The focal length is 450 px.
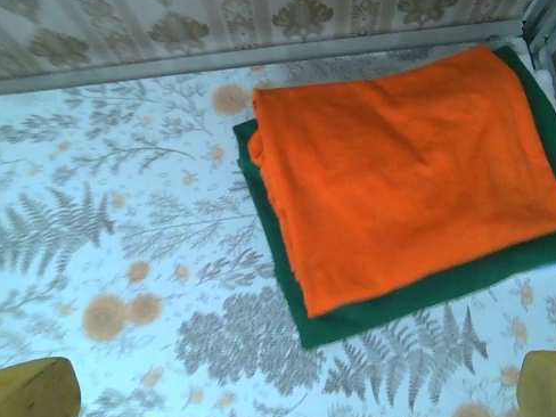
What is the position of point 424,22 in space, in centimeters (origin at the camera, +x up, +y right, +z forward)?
(22.0, 17.3, 51.6)

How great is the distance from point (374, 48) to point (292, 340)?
13.47 inches

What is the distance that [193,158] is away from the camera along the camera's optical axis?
48.8cm

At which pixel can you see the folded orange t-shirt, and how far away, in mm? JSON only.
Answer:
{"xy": [403, 172], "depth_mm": 371}

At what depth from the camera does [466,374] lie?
1.327 ft

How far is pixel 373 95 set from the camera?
41.2 cm

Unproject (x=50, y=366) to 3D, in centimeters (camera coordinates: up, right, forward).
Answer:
(-3.0, -4.4, 8.6)

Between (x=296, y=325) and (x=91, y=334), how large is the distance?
8.31 inches

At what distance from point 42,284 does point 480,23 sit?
1.878 feet

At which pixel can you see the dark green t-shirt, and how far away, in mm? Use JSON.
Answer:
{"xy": [432, 295], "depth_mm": 369}

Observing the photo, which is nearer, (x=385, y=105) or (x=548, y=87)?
(x=385, y=105)

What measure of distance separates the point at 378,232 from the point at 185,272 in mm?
203

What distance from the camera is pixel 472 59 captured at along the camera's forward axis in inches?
16.09

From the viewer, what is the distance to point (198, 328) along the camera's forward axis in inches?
17.26

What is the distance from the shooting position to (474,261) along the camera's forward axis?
0.369m

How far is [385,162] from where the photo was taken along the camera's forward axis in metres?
0.374

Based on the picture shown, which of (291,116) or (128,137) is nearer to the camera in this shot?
(291,116)

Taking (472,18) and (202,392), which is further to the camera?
(472,18)

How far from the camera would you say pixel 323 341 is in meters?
0.386
